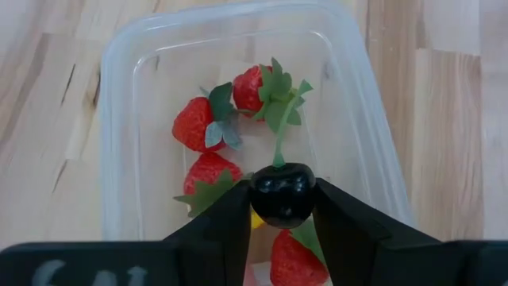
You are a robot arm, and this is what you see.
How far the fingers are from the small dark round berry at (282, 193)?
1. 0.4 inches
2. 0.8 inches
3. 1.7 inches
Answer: 2
